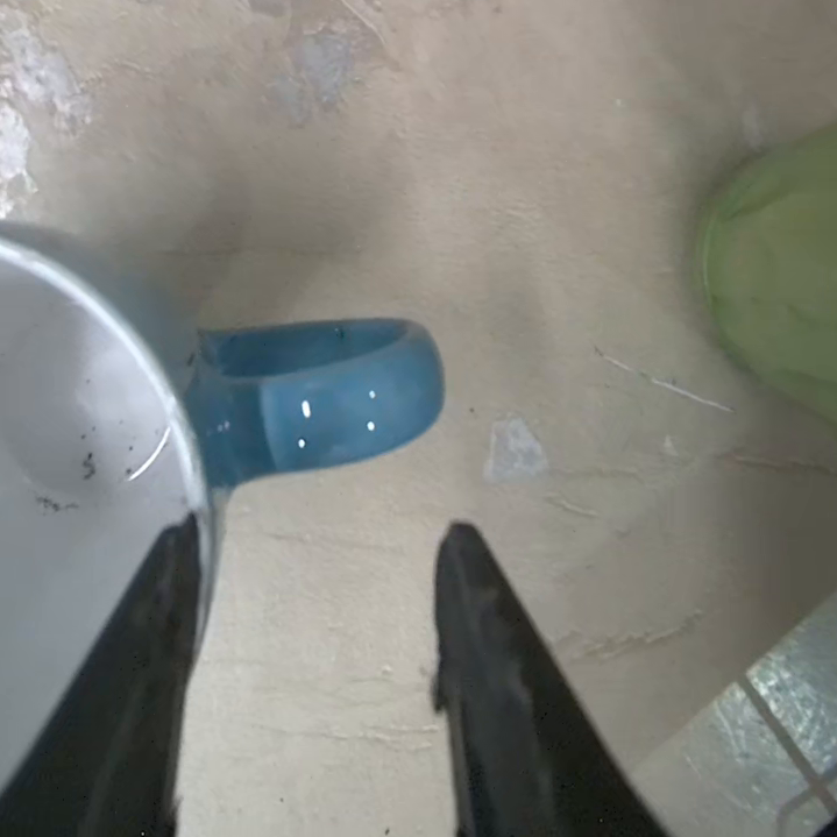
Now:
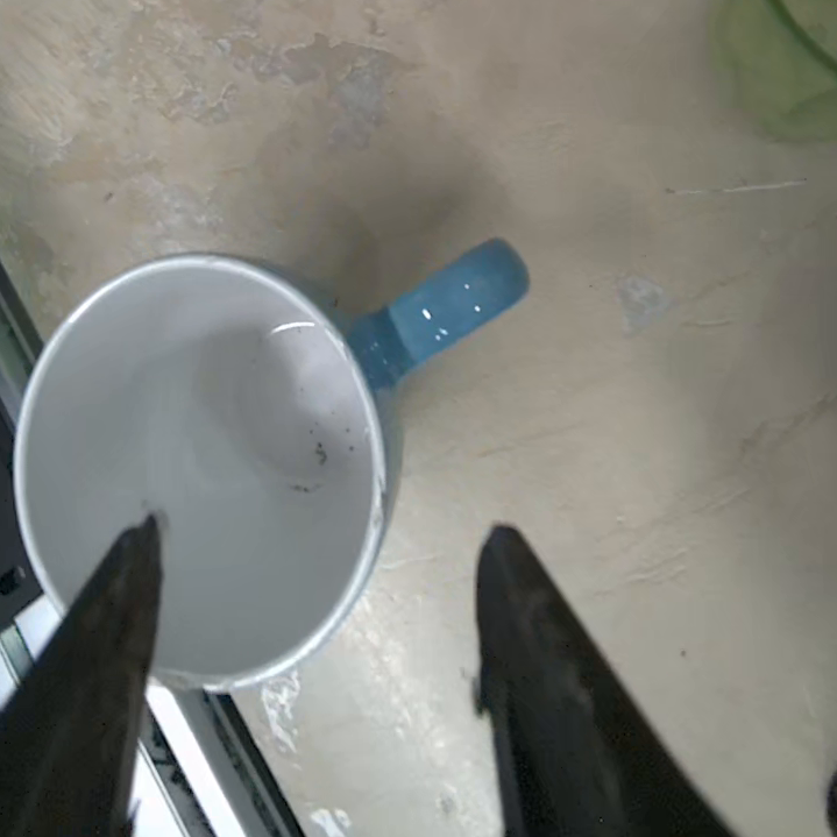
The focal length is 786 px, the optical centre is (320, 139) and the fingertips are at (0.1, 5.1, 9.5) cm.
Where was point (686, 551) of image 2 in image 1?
[439, 729]
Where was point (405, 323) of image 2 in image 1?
[276, 416]
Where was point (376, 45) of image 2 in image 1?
[365, 18]
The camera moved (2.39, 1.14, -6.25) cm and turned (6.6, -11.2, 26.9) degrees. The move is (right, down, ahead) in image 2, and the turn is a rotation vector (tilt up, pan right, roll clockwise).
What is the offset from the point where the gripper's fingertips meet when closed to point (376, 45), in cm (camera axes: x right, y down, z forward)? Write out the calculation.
In image 1: (365, 18)
Lens distortion: small
Without the rotation = (365, 18) rotated by (-6.6, 11.2, -26.9) degrees = (476, 62)
Shift in x = 476 - 376 = 100 px
Pixels from centre = 476 - 320 = 156 px
Depth = (focal length * move right - pixels from centre * move ahead) / shift = (786 * 2.39 - 156 * (-6.25)) / 100 = (1878.54 - (-975)) / 100 = 2853.54 / 100 = 28.5 cm
Right of the camera ≈ 2.1 cm
Down from the camera ≈ -3.2 cm
Offset = (right, down, depth) - fingertips = (2.1, -3.2, 28.5) - (0.1, 5.1, 9.5) = (2.0, -8.3, 19.0) cm
Between the fingers? no
